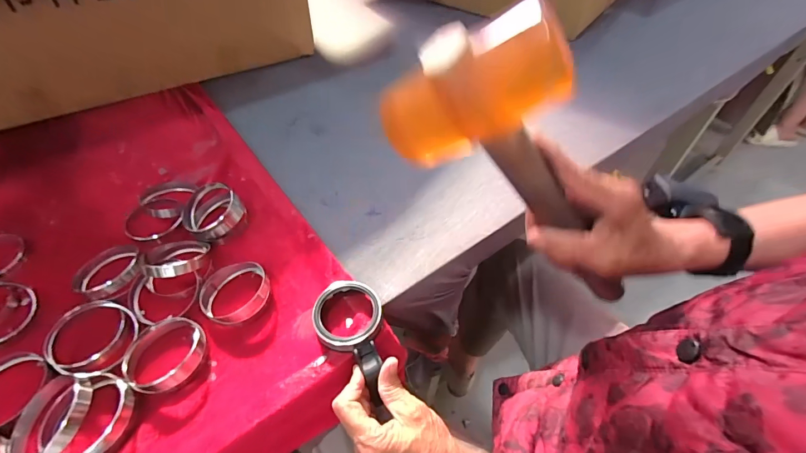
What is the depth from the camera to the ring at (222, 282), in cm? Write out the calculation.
Edge pixels: (199, 293), (270, 293)
Physical size across the view ≈ 7.8 cm
Size in pixels = 270 - 199 = 71 px
Focal length ≈ 380 px
Distance from the camera = focal length * physical size / size in pixels = 380 * 7.8 / 71 = 41.7 cm
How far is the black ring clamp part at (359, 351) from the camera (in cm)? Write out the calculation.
Edge pixels: (367, 286), (379, 423)
Physical size across the view ≈ 13.9 cm
Size in pixels = sqrt((379 - 367)^2 + (423 - 286)^2) = 138 px
Distance from the camera = focal length * physical size / size in pixels = 380 * 13.9 / 138 = 38.3 cm
